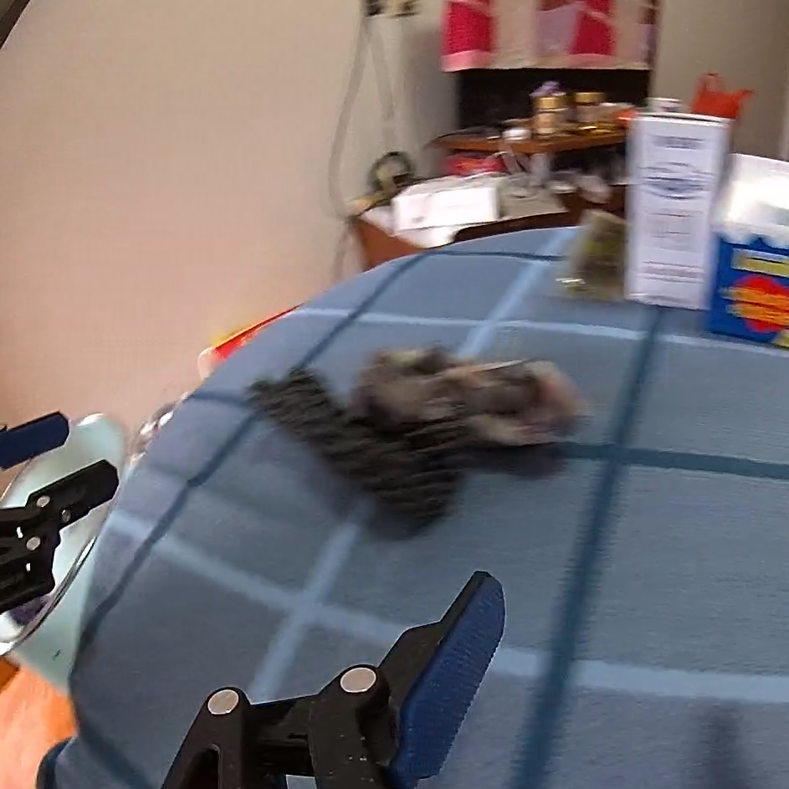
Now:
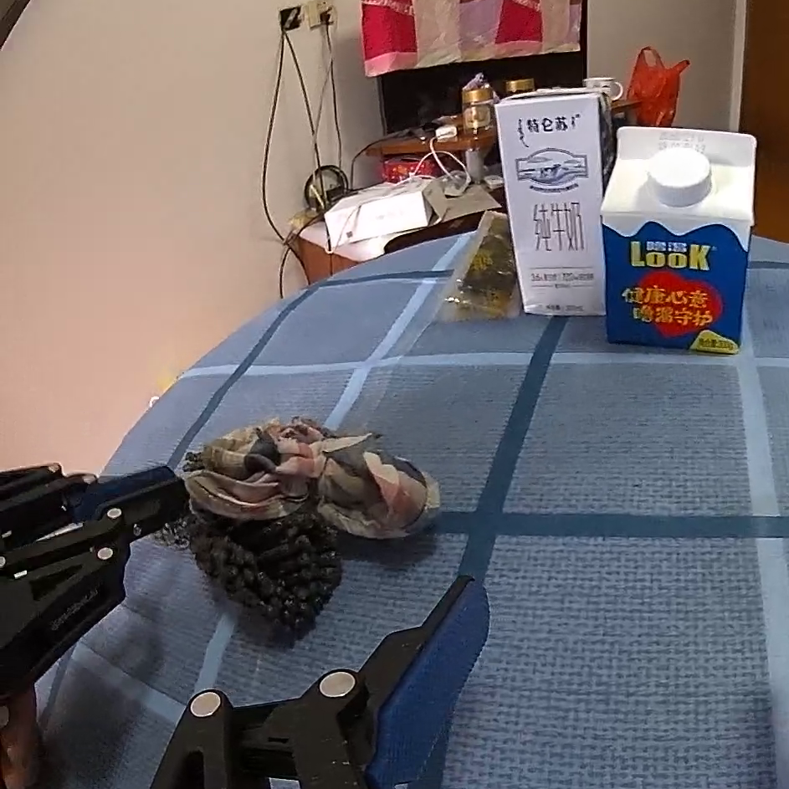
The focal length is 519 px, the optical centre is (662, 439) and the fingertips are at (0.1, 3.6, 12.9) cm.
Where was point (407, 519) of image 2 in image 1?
[561, 422]
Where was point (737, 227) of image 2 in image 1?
out of view
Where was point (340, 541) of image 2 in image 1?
[480, 455]
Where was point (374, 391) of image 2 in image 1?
[498, 343]
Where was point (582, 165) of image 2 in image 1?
[703, 180]
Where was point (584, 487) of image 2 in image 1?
[691, 435]
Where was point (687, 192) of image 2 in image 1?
out of view
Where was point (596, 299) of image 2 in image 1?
[700, 293]
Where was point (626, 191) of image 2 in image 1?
[736, 207]
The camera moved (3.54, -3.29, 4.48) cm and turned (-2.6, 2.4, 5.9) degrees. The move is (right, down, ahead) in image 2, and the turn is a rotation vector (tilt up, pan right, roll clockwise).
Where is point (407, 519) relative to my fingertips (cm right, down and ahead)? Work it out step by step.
Match in image 1: (561, 422)
Lens distortion: too large to triangulate
Estimated depth ~ 16.2 cm
Right of the camera ~ -8.8 cm
Down from the camera ~ 2.7 cm
From the fingertips = (right, down, depth) - fingertips = (-8.8, 2.7, 16.2) - (0.1, 3.6, 12.9) = (-8.9, -0.9, 3.3) cm
Between the fingers? no
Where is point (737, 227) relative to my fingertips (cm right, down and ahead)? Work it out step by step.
Match in image 1: out of view, so can't triangulate
Estimated depth ~ 22.7 cm
Right of the camera ~ 3.5 cm
Down from the camera ~ -10.0 cm
From the fingertips = (right, down, depth) - fingertips = (3.5, -10.0, 22.7) - (0.1, 3.6, 12.9) = (3.4, -13.6, 9.8) cm
Between the fingers? no
